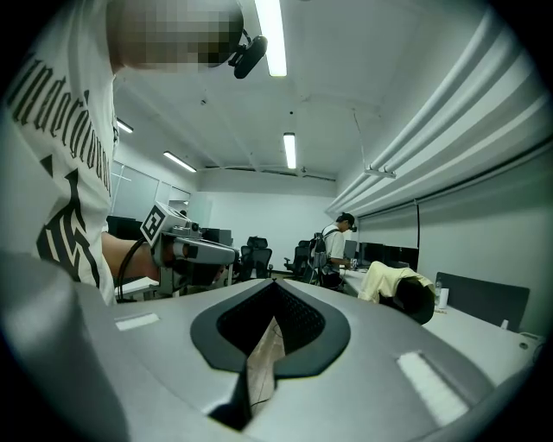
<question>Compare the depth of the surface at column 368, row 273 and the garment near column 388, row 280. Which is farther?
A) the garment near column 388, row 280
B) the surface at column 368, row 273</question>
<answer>B</answer>
